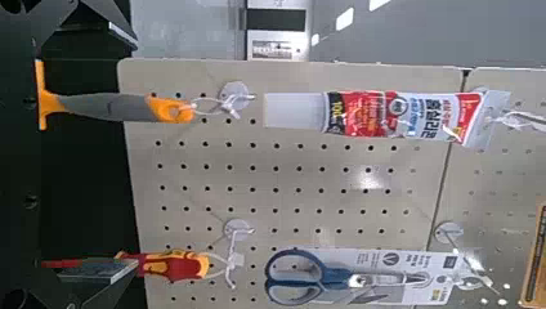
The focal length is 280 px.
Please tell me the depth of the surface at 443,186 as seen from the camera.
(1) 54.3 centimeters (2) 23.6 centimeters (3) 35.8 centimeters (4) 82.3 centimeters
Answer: (3) 35.8 centimeters
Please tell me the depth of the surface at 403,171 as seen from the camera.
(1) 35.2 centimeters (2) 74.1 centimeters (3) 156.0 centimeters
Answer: (1) 35.2 centimeters
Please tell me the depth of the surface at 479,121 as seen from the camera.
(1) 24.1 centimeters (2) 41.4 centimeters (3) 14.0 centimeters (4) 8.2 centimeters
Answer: (1) 24.1 centimeters
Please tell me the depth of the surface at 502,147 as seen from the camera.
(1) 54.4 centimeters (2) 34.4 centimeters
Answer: (2) 34.4 centimeters
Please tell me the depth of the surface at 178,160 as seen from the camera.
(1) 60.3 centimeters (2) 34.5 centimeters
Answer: (2) 34.5 centimeters
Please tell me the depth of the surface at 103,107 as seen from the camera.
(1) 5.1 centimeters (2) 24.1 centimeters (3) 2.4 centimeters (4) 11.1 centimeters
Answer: (2) 24.1 centimeters
